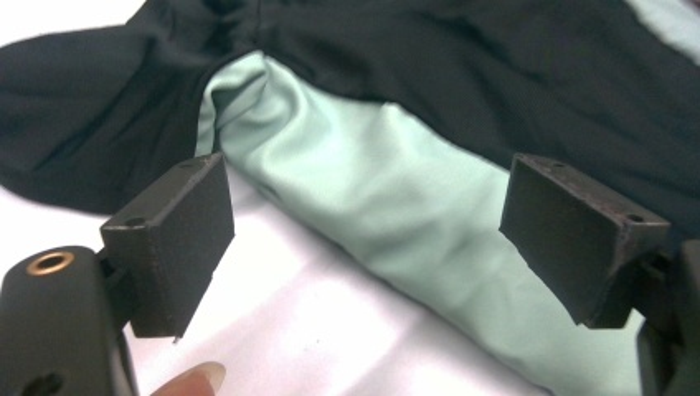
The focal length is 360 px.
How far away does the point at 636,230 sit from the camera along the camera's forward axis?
2.43 inches

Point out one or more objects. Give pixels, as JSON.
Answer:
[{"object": "green panel", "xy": [388, 205]}]
